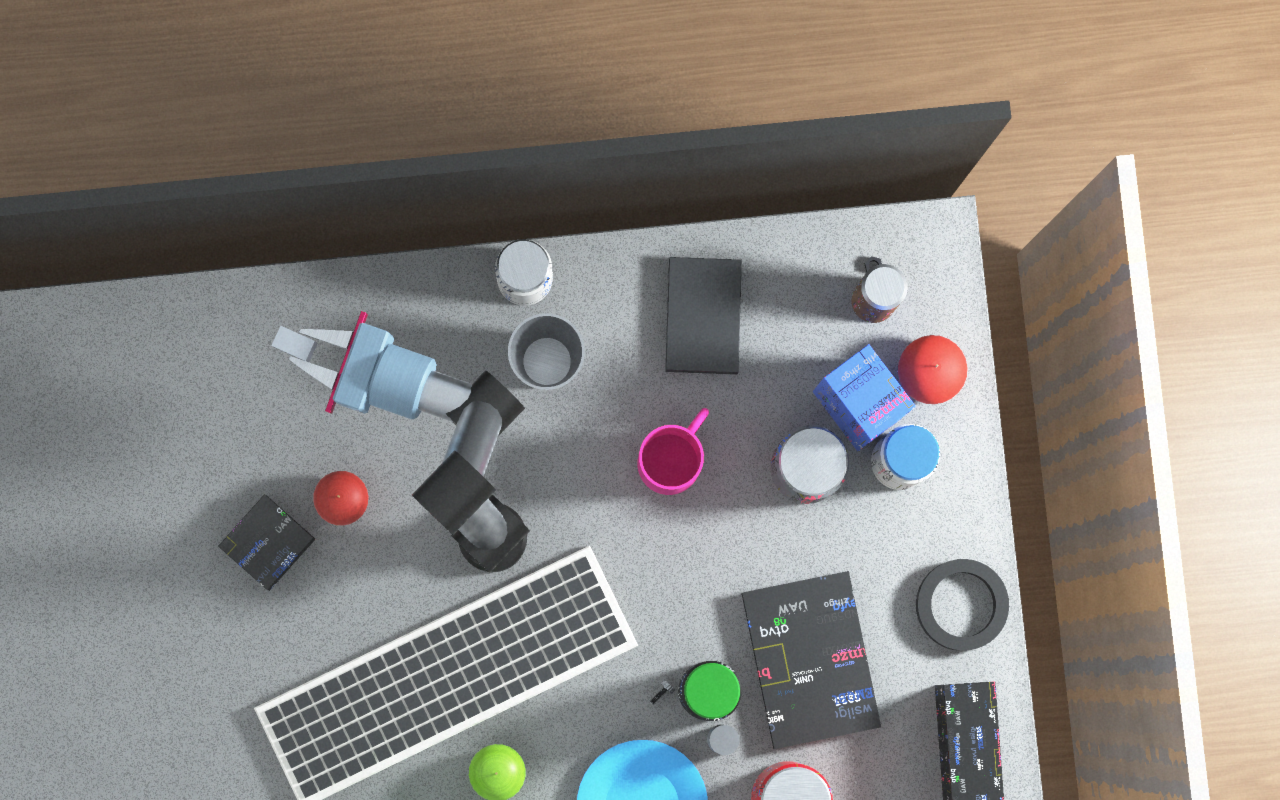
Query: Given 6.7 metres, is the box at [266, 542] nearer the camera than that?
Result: Yes.
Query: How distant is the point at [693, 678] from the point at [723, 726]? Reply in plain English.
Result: About 0.09 metres, straight-line.
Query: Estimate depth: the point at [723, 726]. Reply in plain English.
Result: 3.56 metres from the camera.
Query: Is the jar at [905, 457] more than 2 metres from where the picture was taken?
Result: Yes.
